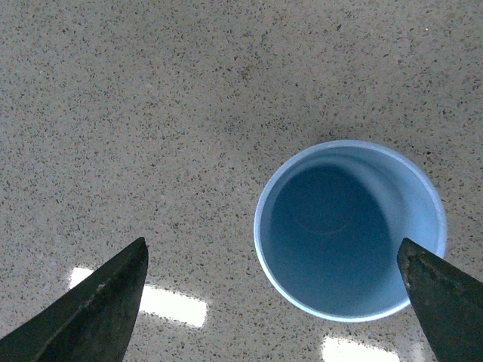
The Euclidean distance from the gripper fingertips to the blue cup is 5 inches.
